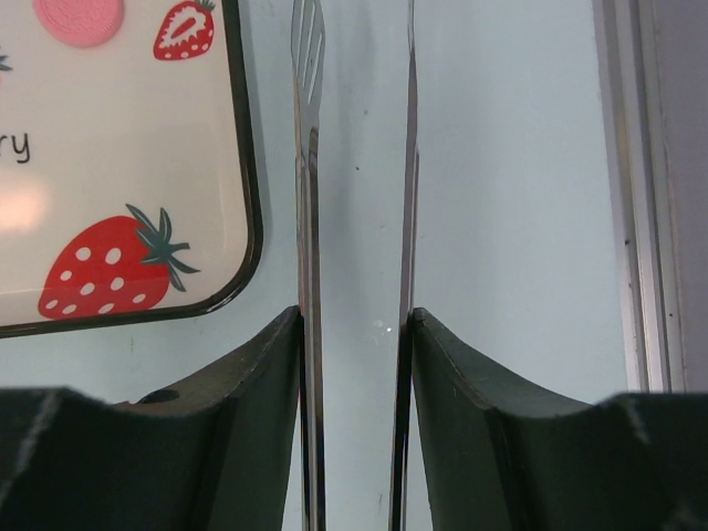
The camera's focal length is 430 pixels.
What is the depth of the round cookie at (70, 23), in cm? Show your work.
True span ≈ 4.3 cm
Edges: (41, 23), (121, 23)
Apparent span = 121 − 41 = 80 px
Depth = focal length × true span ÷ apparent span = 430 × 4.3 ÷ 80 = 23.1 cm
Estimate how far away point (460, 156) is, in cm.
25.6
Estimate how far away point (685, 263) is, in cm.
29.1
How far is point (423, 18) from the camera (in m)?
0.251
